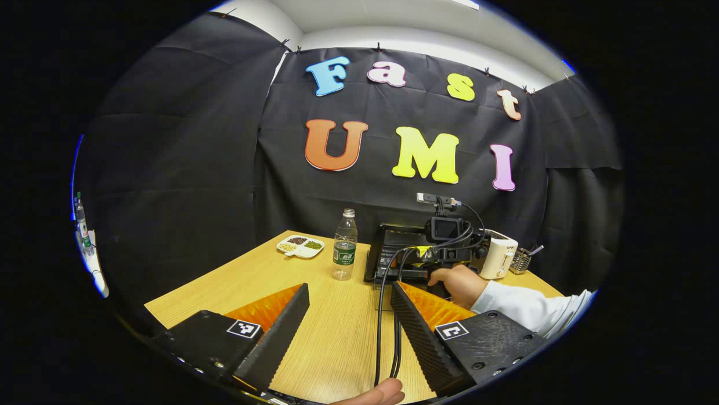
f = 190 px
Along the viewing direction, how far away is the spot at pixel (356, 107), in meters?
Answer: 0.832
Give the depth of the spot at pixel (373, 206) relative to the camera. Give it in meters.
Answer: 0.840
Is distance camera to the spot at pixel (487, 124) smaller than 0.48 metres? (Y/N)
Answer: N
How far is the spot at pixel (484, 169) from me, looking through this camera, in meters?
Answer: 0.785
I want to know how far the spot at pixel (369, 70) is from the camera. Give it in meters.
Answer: 0.806
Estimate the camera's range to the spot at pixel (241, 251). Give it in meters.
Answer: 0.737
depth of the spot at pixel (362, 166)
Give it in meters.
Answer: 0.842
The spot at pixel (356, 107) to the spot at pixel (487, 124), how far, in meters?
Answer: 0.744
